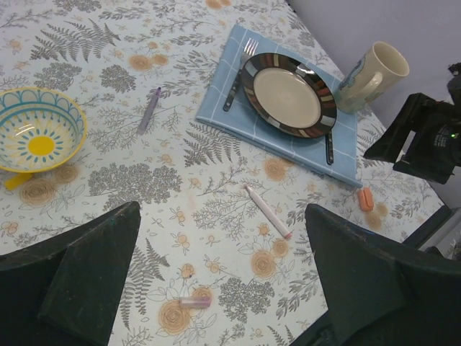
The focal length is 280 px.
Lateral offset, tool tip to the purple-grey pen at column 151, row 107?
=> left 123 mm
What's the approach-axis offset to the blue napkin at column 242, row 122 from the fingertips?
=> 331 mm
In this picture, the white pen at column 256, row 198 is left of the gripper or right?
=> right
How far is it, along the gripper's heading, from the fingertips to the purple-grey pen at column 151, row 107?
=> 306 mm
By how much should the gripper move forward to bring its tips level with the white pen at column 256, row 198?
=> 185 mm
If I wanted my jaws lined up with the blue napkin at column 242, row 122, how far would I slide sideways?
=> right 32 mm
